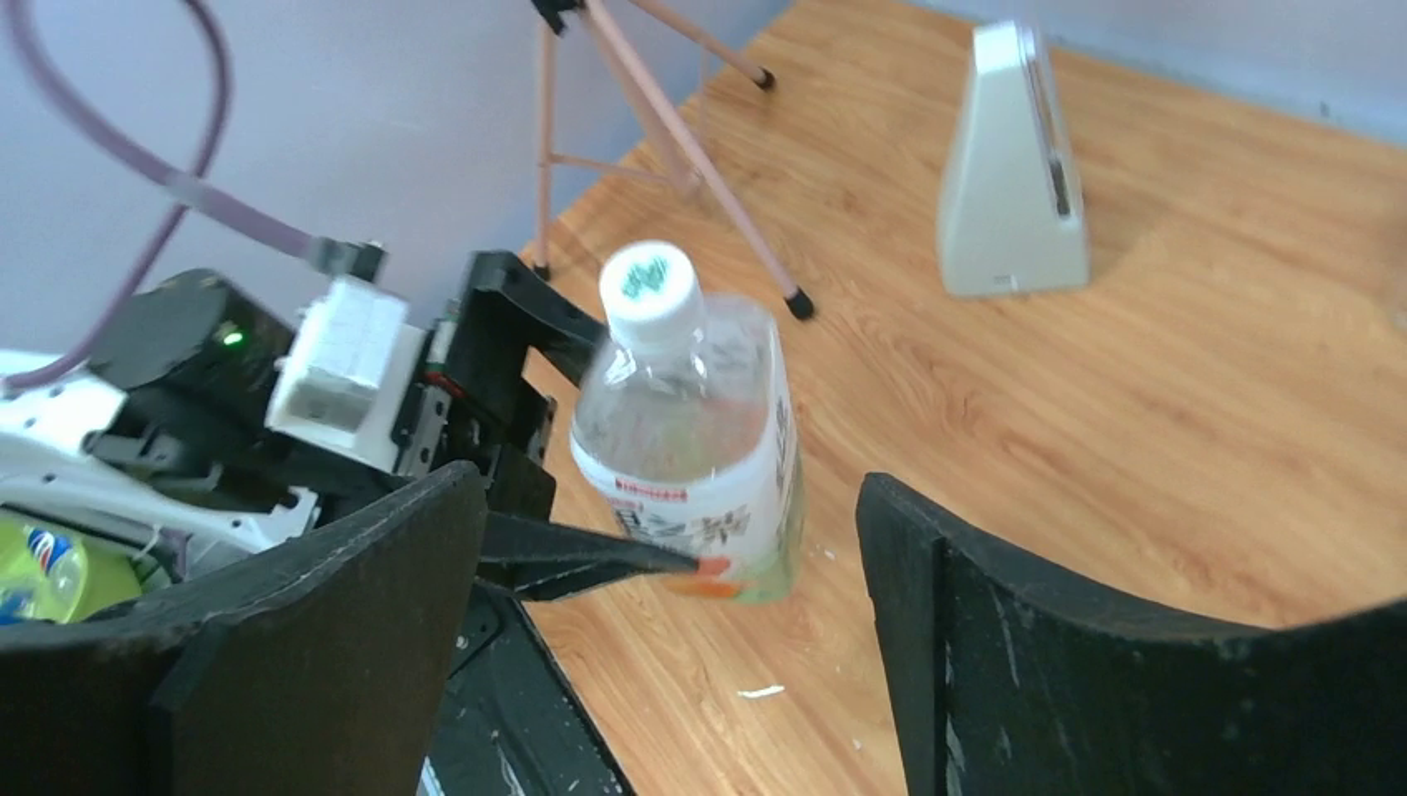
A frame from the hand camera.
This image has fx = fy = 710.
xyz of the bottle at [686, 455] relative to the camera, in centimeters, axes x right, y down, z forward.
(-0.3, 2.0, 23.7)
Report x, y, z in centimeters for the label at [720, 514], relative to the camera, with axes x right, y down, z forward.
(0.9, 4.4, 25.9)
